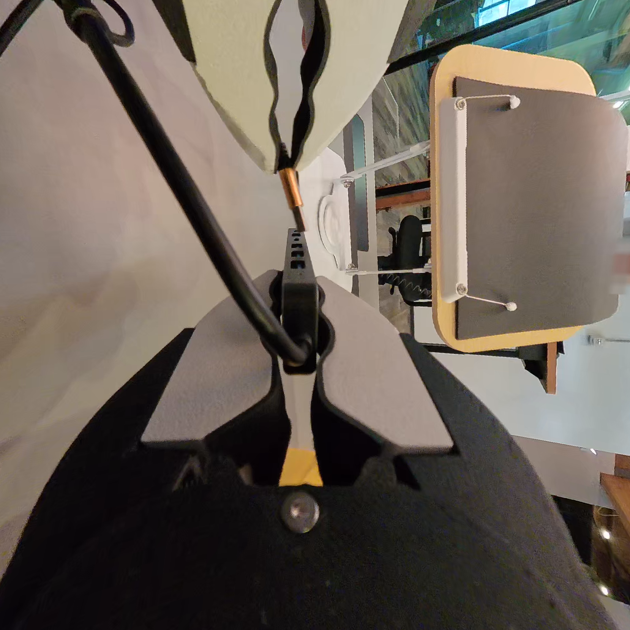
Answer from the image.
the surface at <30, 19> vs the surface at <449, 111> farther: the surface at <449, 111>
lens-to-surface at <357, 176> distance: 0.449 meters
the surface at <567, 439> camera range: 4.129 meters
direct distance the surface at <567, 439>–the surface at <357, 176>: 5.112 meters
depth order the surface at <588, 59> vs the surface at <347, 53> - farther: the surface at <588, 59>
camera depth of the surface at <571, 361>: 3.968 meters
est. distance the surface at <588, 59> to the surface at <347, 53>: 6.050 meters
